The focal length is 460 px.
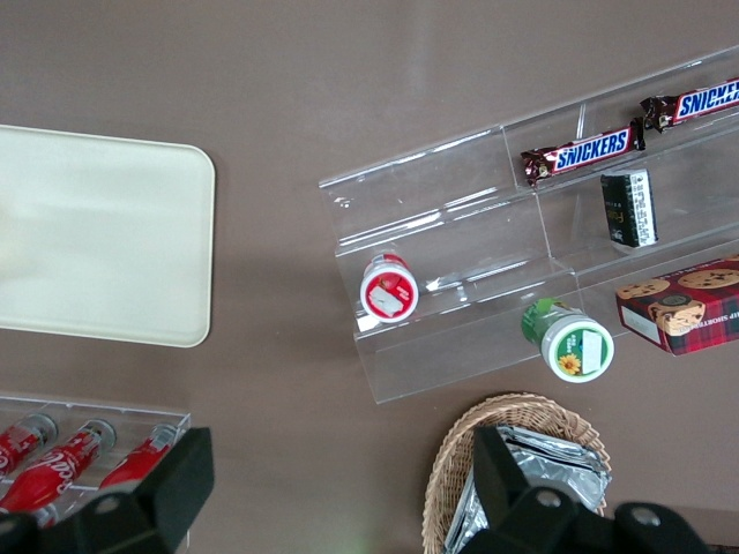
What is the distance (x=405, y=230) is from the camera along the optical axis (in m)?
0.565

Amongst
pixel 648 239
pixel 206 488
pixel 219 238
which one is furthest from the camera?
pixel 219 238

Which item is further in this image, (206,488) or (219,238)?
(219,238)

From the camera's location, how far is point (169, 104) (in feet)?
1.792

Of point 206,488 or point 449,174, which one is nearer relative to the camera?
point 206,488

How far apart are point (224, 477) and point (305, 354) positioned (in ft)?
0.714

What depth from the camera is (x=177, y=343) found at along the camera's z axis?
1.968 ft

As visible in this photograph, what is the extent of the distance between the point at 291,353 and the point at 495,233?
30.6cm

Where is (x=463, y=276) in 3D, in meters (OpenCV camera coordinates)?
(0.110, 0.004, 0.582)

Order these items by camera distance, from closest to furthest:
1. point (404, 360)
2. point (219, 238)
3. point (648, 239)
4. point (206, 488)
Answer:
point (206, 488), point (648, 239), point (404, 360), point (219, 238)

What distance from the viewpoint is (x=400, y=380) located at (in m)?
0.508

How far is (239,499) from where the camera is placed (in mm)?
650

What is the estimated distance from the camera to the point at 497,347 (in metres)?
0.497

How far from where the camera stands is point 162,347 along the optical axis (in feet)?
1.979

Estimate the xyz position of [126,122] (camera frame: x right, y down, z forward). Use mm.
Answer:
(-300, -181, 553)

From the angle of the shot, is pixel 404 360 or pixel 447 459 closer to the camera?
pixel 404 360

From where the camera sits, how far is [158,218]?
0.572 meters

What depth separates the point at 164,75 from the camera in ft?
1.769

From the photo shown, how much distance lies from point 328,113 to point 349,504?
0.524m

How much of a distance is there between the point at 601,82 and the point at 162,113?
1.690ft

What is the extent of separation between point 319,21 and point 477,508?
0.605 meters

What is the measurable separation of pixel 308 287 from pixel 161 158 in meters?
0.237

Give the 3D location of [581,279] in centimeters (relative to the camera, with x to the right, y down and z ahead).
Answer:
(22.4, 0.7, 50.2)
